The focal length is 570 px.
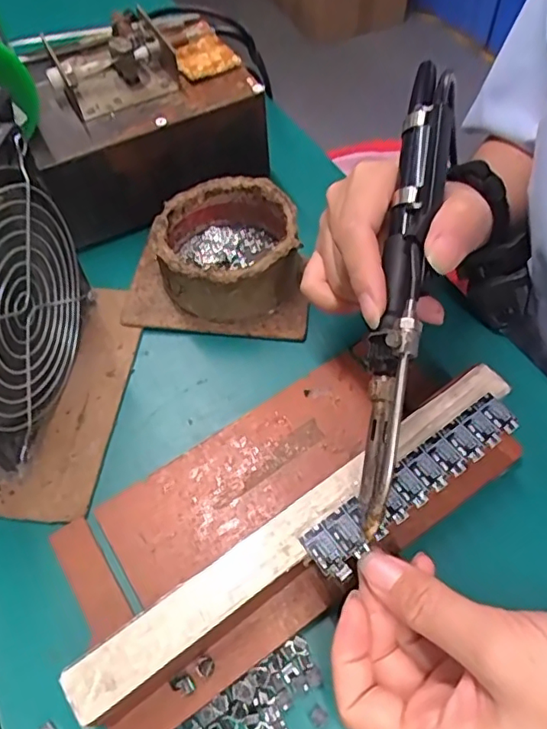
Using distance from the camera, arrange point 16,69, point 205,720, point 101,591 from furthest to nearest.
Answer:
1. point 16,69
2. point 101,591
3. point 205,720

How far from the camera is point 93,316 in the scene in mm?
342

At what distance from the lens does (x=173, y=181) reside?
1.174 feet

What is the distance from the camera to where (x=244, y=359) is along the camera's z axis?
1.072ft

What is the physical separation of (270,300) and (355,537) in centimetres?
15.5

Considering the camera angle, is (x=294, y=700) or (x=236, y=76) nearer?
(x=294, y=700)

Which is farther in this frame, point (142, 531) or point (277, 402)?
point (277, 402)

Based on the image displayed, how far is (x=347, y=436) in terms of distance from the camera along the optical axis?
0.942 feet

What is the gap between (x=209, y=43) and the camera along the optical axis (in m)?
0.37

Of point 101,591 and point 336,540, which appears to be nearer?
point 336,540

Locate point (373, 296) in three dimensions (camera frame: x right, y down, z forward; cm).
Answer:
(4.1, -2.7, 23.1)

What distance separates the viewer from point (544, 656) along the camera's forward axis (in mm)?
169

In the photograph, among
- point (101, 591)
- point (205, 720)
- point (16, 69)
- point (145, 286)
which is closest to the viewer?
point (205, 720)

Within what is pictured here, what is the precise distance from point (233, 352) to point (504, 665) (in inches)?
8.13

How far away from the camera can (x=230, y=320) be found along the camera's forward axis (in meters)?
0.33

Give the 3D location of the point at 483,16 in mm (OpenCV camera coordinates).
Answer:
(687, -1136, 1853)

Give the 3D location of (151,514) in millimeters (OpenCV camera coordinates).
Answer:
(-58, 72, 271)

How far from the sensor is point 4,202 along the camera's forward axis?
0.24m

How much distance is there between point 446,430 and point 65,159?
0.825ft

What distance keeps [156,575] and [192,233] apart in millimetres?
214

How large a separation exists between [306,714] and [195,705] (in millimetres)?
45

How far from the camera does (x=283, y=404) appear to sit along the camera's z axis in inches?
11.81

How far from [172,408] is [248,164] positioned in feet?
0.58
